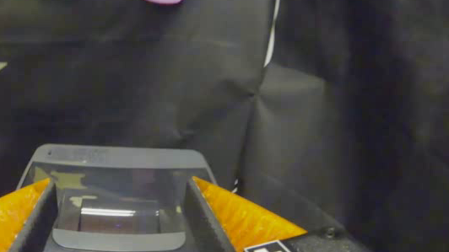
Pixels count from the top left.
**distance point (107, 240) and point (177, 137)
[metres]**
0.646 metres.

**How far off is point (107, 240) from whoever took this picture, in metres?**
0.362 metres.

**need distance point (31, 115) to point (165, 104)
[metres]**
0.476 metres.

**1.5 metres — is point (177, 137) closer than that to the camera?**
Yes.

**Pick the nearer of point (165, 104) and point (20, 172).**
Point (20, 172).

